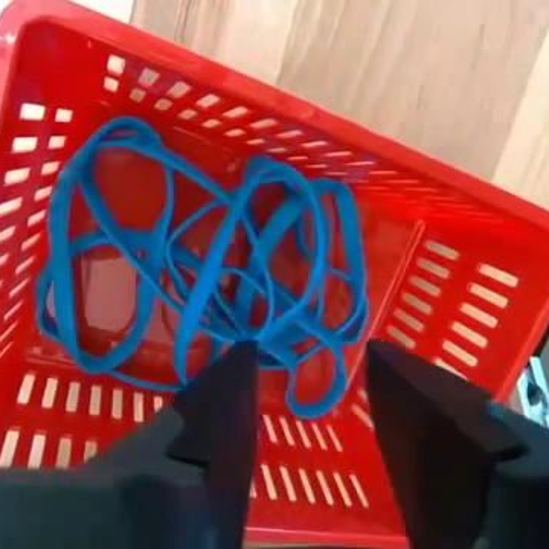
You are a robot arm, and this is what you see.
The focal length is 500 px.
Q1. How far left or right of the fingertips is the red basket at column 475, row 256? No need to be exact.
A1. From here, 6 cm right.

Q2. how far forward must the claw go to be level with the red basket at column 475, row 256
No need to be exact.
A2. 6 cm along the approach axis.

